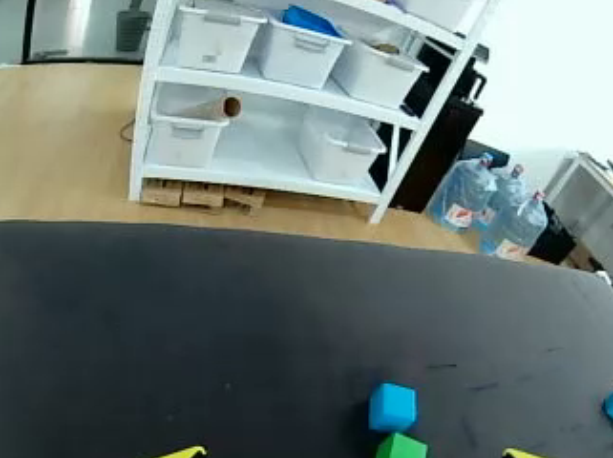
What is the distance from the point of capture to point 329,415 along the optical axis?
11.79 inches

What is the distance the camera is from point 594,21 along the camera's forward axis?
1.803 m

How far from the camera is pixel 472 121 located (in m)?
1.858

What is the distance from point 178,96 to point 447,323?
4.700 feet

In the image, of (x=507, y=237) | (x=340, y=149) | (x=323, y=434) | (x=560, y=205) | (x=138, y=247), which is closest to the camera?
(x=323, y=434)

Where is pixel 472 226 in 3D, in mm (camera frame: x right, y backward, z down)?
(967, -2228, -41)

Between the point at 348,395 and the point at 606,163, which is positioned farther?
the point at 606,163

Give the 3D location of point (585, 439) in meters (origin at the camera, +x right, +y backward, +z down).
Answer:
(0.334, -0.346, 0.240)

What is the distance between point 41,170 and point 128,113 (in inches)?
28.26

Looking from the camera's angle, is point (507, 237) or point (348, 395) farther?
point (507, 237)

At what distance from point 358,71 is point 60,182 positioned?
131.7 centimetres

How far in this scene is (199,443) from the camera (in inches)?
9.77

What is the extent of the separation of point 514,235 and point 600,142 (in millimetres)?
1298

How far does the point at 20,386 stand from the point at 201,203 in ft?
4.751

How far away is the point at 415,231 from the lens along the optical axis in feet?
6.696

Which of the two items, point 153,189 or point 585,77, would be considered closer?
point 153,189

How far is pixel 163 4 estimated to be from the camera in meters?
1.114

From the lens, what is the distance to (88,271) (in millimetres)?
336

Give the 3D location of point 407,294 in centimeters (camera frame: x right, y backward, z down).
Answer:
(11.7, -45.0, 7.5)

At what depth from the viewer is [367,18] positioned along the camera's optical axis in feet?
5.610

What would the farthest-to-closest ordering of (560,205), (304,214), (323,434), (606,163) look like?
(560,205) → (606,163) → (304,214) → (323,434)

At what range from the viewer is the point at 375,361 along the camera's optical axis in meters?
0.358

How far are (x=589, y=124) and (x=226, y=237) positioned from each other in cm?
283.3
